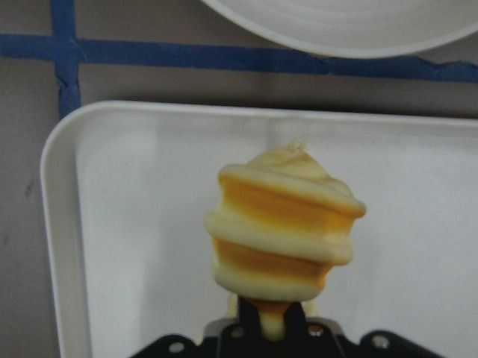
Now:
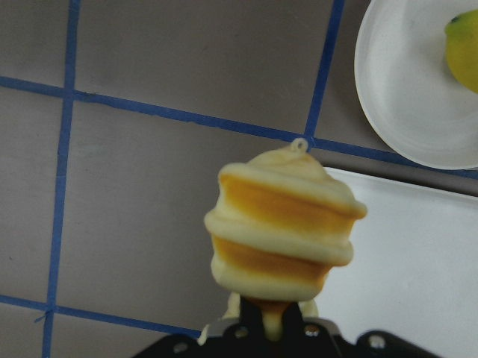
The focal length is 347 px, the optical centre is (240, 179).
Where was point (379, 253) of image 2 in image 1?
hidden
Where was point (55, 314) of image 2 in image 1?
out of view
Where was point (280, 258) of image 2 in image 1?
moved
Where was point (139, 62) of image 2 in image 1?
out of view
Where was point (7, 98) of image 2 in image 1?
out of view
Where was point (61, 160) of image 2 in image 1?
out of view
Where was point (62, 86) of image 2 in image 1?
out of view
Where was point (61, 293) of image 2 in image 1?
out of view
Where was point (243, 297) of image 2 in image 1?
on the gripper
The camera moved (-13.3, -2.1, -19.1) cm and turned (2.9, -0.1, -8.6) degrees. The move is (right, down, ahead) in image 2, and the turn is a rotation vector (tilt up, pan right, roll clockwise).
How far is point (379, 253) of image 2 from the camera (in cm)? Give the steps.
In image 1: hidden, so can't triangulate
Depth: about 36.8 cm
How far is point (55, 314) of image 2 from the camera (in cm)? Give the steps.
In image 1: out of view, so can't triangulate
Depth: about 39.1 cm
